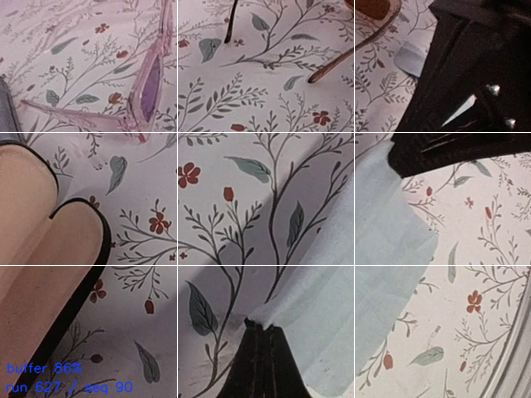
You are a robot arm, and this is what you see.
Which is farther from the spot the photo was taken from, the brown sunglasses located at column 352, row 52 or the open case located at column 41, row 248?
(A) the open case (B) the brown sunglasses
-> B
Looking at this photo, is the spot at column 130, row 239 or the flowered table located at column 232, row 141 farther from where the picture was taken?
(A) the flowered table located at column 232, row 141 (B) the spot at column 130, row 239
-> A
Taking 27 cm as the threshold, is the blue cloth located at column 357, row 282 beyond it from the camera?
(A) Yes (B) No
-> B
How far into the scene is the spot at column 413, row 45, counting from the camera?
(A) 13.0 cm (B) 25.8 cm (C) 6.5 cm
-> B
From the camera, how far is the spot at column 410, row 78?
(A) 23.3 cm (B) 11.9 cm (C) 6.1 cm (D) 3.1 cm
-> A
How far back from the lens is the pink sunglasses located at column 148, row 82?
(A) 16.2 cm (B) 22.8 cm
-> A
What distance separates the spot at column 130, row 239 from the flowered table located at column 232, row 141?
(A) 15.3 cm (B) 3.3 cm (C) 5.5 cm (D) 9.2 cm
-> D
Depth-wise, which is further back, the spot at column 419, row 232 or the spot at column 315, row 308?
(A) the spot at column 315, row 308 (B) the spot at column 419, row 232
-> B
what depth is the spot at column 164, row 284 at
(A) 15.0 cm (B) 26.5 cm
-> A
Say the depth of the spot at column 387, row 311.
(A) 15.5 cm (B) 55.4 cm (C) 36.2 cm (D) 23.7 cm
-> A
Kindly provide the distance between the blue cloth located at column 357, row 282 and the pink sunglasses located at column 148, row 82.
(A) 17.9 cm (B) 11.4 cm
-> A
